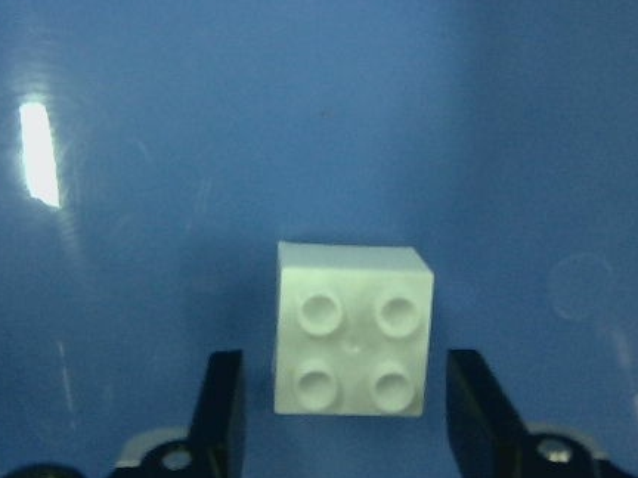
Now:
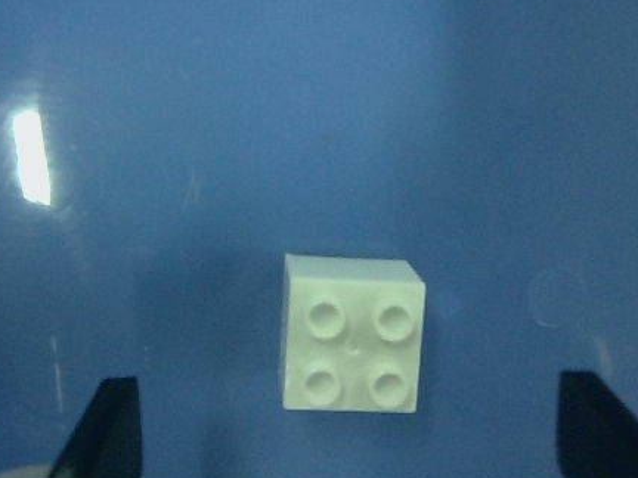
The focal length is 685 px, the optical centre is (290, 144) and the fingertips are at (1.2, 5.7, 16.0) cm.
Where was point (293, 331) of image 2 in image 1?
[284, 327]
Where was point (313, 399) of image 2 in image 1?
[307, 402]
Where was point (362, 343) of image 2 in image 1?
[362, 339]
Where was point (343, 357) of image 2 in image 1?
[340, 356]
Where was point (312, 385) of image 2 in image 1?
[305, 387]
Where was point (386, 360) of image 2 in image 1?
[389, 358]
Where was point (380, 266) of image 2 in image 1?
[383, 253]
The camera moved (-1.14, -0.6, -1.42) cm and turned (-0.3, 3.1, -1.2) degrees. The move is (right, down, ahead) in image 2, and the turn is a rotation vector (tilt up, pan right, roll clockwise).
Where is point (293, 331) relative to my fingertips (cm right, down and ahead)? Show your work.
Match in image 1: (284, 327)
Lens distortion: small
Without the rotation = (284, 327) rotated by (0.3, -3.1, 1.2) degrees = (243, 323)
Shift in x = 243 − 293 = -50 px
Pixels from centre = 243 − 290 = -47 px
Depth = (focal length × move right − pixels from centre × move ahead) ÷ shift = (685 × (-1.14) − (-47) × (-1.42)) ÷ (-50) = (-780.9 − 66.74) ÷ (-50) = -847.64 ÷ (-50) = 17.0 cm
Right of the camera = (x − centre x) × depth ÷ focal length = (293 − 290) × 17.0 ÷ 685 = 0.1 cm
Down from the camera = (y − centre y) × depth ÷ focal length = (331 − 144) × 17.0 ÷ 685 = 4.6 cm
From the fingertips = (right, down, depth) − fingertips = (0.1, 4.6, 17.0) − (1.2, 5.7, 16.0) = (-1.1, -1.1, 1.0) cm
Between the fingers? maybe
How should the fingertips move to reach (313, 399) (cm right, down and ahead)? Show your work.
Match in image 1: (307, 402)
Lens distortion: small
Without the rotation = (307, 402) rotated by (0.3, -3.1, 1.2) degrees = (265, 398)
Shift in x = 265 − 313 = -48 px
Pixels from centre = 265 − 290 = -25 px
Depth = (focal length × move right − pixels from centre × move ahead) ÷ shift = (685 × (-1.14) − (-25) × (-1.42)) ÷ (-48) = (-780.9 − 35.5) ÷ (-48) = -816.4 ÷ (-48) = 17.0 cm
Right of the camera = (x − centre x) × depth ÷ focal length = (313 − 290) × 17.0 ÷ 685 = 0.6 cm
Down from the camera = (y − centre y) × depth ÷ focal length = (399 − 144) × 17.0 ÷ 685 = 6.3 cm
From the fingertips = (right, down, depth) − fingertips = (0.6, 6.3, 17.0) − (1.2, 5.7, 16.0) = (-0.6, 0.6, 1.0) cm
Between the fingers? maybe
